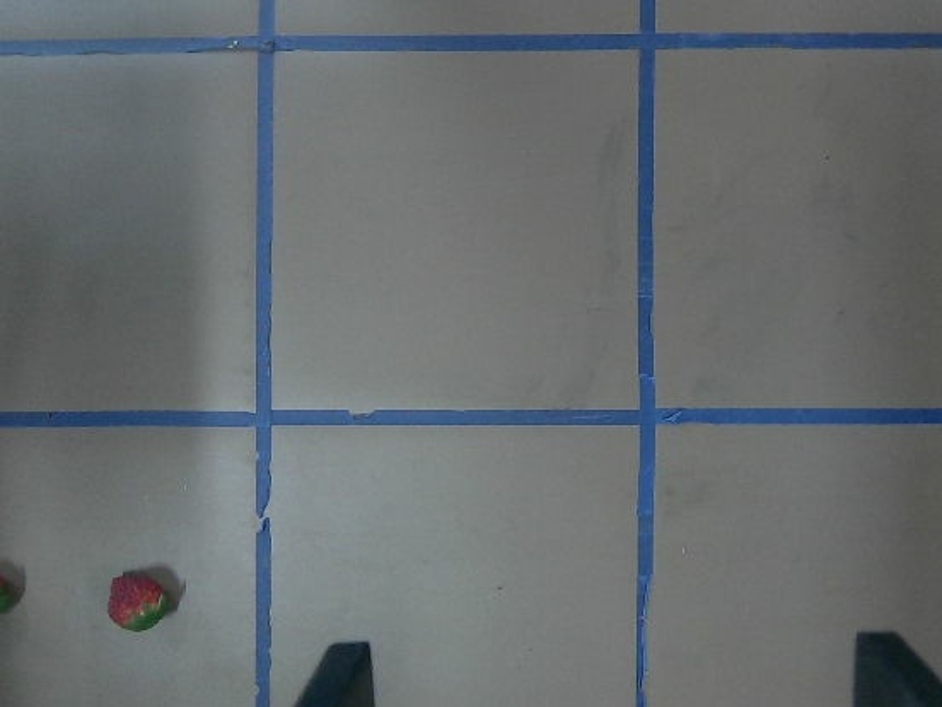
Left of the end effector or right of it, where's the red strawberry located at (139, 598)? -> Left, as far as I can tell.
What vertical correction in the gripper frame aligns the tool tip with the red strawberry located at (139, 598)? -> You'd move 4.5 inches down.
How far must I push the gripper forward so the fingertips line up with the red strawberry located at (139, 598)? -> 12.3 inches ahead.
